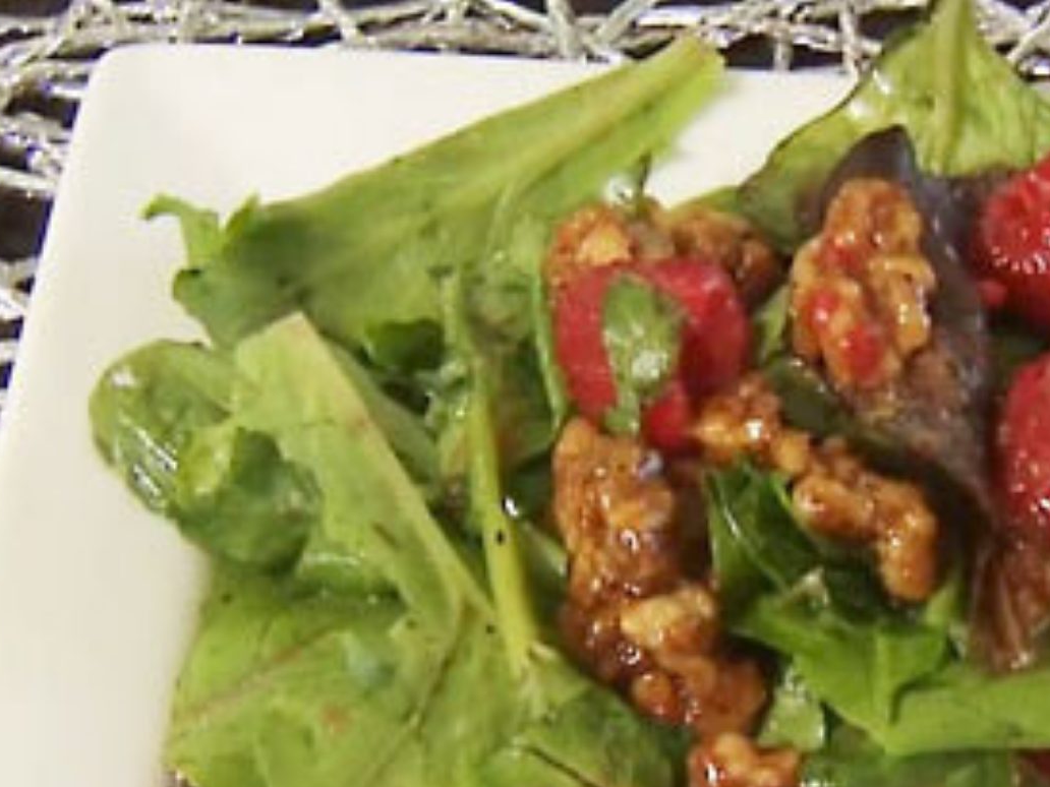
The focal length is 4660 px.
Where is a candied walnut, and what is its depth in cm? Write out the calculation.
Pixel: (642, 587)
Endpoints: (568, 426), (708, 731)
Size in pixels = √((708 - 568)² + (731 - 426)²) = 336 px
Actual size ≈ 3.6 cm
Distance = focal length · actual size / size in pixels = 4660 · 3.6 / 336 = 49.9 cm
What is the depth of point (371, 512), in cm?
51.0
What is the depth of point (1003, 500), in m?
0.503
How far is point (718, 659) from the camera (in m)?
0.507
